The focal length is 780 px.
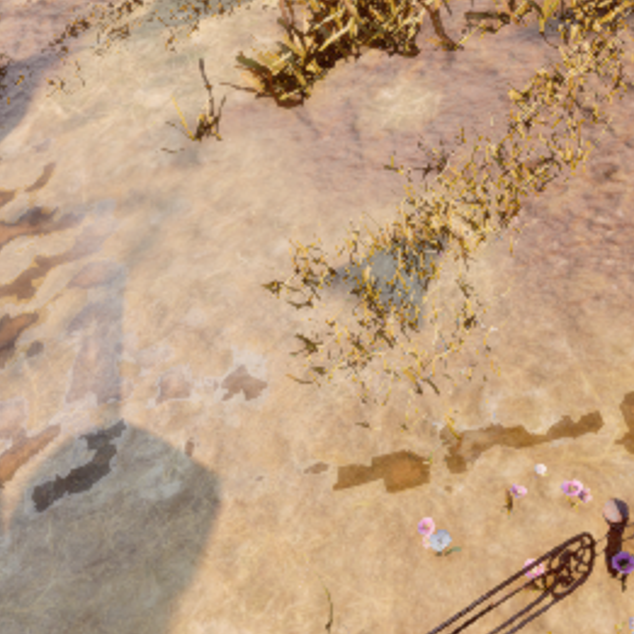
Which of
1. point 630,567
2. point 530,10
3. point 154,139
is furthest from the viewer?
point 154,139

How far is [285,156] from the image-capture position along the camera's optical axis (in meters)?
9.84

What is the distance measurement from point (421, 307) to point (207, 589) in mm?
3298

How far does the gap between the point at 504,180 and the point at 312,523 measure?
13.6 ft

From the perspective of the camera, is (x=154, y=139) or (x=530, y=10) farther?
(x=154, y=139)

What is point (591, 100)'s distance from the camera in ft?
29.1

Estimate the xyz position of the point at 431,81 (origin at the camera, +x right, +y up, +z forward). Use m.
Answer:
(1.45, 2.84, 9.99)

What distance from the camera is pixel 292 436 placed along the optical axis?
705cm

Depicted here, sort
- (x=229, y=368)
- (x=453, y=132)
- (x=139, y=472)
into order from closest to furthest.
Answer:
(x=139, y=472) < (x=229, y=368) < (x=453, y=132)

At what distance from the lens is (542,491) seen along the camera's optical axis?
5937 millimetres

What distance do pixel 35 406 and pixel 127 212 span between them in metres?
2.98

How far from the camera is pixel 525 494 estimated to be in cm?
569

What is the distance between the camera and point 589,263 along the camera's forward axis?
7427 millimetres

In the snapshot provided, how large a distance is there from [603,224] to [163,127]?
6.12m

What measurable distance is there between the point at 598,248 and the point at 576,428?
6.91 ft

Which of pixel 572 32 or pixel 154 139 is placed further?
pixel 154 139

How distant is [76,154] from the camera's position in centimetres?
1130

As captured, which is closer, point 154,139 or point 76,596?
point 76,596

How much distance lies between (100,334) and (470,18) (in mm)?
5979

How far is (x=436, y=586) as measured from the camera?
5669mm

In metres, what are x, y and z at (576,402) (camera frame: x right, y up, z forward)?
(2.21, -0.74, 6.39)

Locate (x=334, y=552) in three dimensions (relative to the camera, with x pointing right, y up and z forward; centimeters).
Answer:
(15, -194, 614)

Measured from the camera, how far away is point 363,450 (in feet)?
22.0
